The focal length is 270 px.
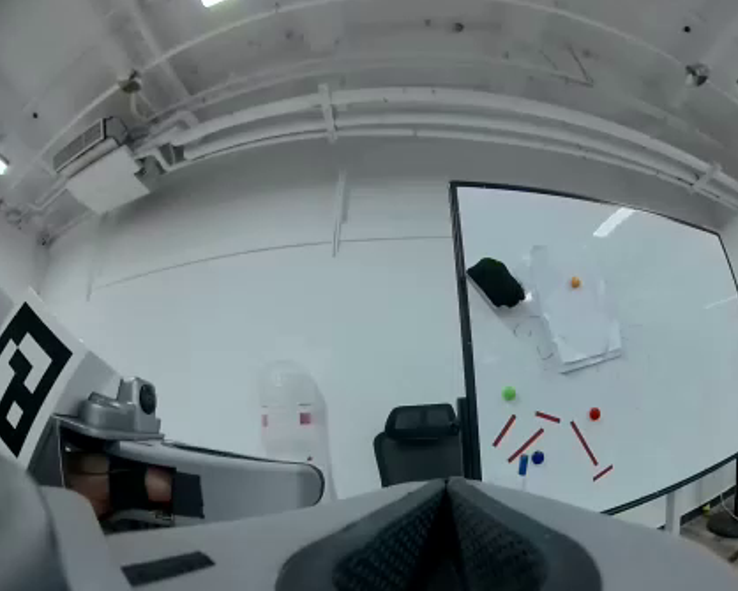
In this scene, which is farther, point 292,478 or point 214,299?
point 214,299

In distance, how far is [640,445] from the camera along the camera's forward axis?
1.148 feet

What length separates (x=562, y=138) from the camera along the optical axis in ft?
4.594

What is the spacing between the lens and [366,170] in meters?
2.022

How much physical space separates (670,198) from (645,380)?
8.637ft

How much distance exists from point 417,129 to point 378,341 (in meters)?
1.346

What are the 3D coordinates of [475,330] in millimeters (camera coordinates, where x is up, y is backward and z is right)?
(-73, -539, 228)

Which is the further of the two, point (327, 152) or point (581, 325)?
point (327, 152)

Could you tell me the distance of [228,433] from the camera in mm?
1458

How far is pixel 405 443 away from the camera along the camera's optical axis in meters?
1.139

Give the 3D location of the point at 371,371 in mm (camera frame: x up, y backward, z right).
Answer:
(-409, -1428, 4)

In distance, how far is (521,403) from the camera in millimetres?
460

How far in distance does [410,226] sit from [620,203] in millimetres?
1252

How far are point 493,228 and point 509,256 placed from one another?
90 mm

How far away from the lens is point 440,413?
1169 millimetres

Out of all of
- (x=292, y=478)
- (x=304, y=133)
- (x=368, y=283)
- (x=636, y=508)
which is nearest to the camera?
(x=292, y=478)

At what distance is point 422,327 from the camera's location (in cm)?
146.9

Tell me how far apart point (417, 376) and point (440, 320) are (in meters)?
0.348

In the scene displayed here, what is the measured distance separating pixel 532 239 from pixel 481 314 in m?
0.265

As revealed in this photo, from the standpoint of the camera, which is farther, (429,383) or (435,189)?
(435,189)

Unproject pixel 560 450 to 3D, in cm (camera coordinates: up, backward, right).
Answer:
(-32.5, -40.0, 39.3)

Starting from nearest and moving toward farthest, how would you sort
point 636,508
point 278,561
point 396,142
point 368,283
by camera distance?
point 278,561 → point 636,508 → point 368,283 → point 396,142

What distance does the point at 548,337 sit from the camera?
1.646ft
